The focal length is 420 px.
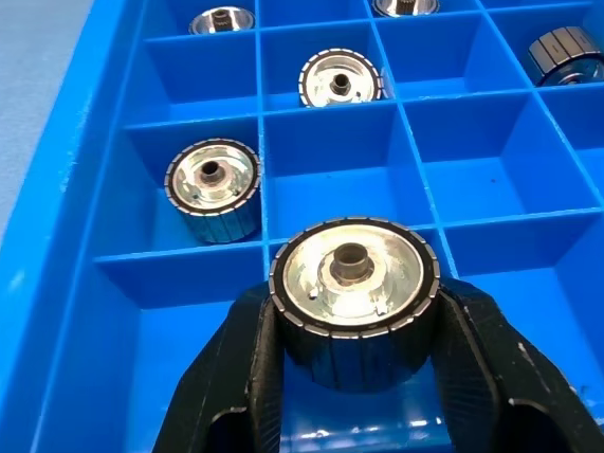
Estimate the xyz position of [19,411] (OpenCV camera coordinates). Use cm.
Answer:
(-5.5, 3.6, 8.2)

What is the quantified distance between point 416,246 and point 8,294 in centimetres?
9.3

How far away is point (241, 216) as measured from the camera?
0.498 feet

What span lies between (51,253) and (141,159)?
7.3 centimetres

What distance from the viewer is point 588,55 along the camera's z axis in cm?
16.9

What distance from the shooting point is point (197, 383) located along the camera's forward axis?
6.7 cm

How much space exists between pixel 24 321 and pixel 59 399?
0.062 ft

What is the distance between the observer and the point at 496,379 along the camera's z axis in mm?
64

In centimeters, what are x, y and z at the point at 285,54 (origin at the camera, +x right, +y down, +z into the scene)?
(-0.8, -8.0, 19.5)

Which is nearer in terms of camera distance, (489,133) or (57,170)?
(57,170)

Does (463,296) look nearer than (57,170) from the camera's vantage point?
Yes

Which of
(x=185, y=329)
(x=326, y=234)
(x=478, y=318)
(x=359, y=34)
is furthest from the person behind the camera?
(x=359, y=34)

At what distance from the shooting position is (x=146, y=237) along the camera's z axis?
0.160 metres

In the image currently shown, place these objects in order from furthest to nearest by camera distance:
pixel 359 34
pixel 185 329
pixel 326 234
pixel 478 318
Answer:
pixel 359 34 > pixel 185 329 > pixel 326 234 > pixel 478 318

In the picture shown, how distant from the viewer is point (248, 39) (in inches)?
7.40

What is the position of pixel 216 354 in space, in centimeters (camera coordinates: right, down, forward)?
(-1.5, 2.2, 7.2)

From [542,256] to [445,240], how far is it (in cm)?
4.7

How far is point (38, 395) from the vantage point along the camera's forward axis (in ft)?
0.286

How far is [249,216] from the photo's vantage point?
0.155 meters

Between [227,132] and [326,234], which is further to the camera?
[227,132]

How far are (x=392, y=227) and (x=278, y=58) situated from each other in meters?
0.123

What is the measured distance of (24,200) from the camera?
109 mm

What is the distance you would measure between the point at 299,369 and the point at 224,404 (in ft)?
0.117
